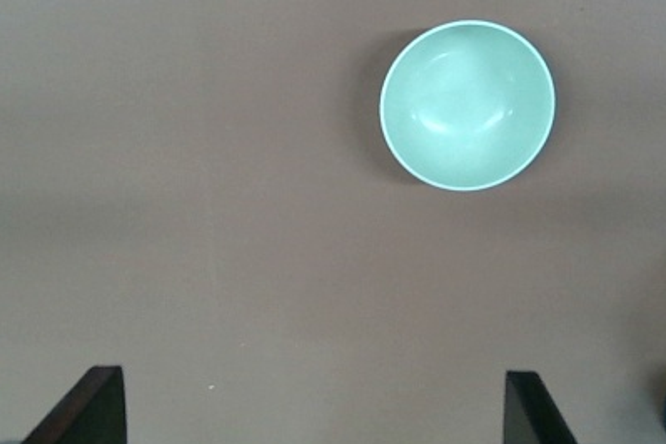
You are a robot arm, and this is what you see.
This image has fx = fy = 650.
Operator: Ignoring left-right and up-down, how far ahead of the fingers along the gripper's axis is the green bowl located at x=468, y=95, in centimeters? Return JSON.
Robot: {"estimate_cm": 39.2}
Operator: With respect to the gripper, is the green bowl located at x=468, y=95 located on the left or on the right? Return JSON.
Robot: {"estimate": "right"}
